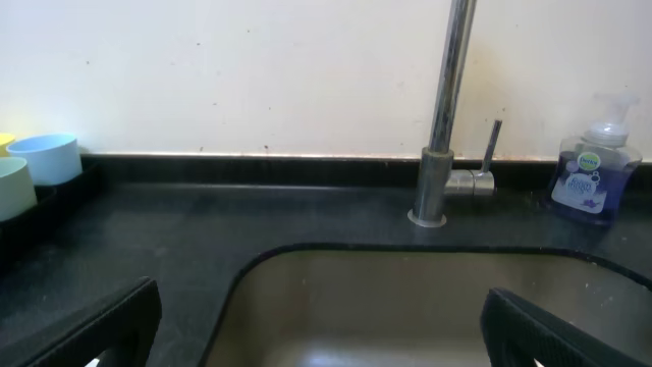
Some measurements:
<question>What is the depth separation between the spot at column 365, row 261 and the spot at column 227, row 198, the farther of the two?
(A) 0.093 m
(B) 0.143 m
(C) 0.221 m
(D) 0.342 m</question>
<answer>(A) 0.093 m</answer>
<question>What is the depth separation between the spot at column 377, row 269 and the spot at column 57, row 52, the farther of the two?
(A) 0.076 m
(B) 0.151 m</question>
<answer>(A) 0.076 m</answer>
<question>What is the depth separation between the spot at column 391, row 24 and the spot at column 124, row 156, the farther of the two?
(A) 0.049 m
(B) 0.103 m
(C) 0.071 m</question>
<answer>(C) 0.071 m</answer>
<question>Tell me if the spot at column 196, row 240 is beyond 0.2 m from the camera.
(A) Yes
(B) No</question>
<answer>(A) Yes</answer>
